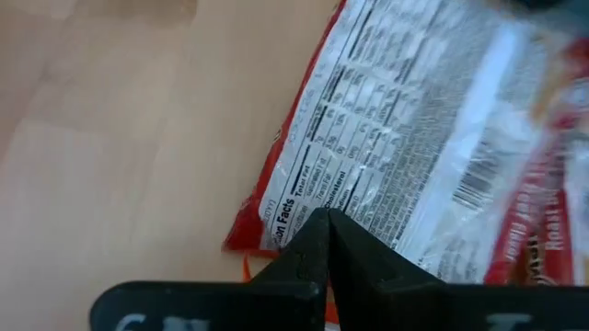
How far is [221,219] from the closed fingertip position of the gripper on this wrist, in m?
0.038

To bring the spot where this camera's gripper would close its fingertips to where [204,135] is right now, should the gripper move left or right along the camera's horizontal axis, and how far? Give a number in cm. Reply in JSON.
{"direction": "left", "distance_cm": 4.6}

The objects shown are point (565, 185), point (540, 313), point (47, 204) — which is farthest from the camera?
point (565, 185)

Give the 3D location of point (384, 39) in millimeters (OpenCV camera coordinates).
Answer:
(32, -48, 111)

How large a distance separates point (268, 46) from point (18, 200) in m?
0.108

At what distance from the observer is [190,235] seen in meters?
0.105

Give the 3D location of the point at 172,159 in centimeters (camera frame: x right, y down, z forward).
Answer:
(-4.6, -0.4, 11.0)

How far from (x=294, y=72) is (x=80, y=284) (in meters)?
0.114

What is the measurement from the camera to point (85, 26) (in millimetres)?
112

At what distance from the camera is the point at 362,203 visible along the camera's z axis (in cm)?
10.6

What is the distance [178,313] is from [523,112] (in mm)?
134

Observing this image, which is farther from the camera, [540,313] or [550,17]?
[550,17]

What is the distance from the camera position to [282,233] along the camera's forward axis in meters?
0.108

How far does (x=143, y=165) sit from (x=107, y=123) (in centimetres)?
2.0

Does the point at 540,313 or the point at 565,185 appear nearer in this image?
the point at 540,313

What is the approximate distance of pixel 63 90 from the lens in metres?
0.104

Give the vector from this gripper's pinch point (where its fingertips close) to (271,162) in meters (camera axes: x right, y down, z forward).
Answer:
(-0.019, -0.022, 0.001)

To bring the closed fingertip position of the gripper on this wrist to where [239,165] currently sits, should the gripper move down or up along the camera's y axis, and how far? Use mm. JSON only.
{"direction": "up", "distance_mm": 20}

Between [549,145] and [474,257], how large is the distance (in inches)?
2.13

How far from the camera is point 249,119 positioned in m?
0.124

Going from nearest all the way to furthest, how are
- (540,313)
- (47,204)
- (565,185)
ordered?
(540,313)
(47,204)
(565,185)

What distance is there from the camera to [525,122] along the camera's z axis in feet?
0.371

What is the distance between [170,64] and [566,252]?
6.66 inches

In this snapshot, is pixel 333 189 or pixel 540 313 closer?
pixel 540 313

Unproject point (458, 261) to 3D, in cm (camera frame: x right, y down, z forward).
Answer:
(5.9, 3.4, 10.8)

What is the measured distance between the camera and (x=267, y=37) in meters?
0.137

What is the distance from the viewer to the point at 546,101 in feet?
0.376
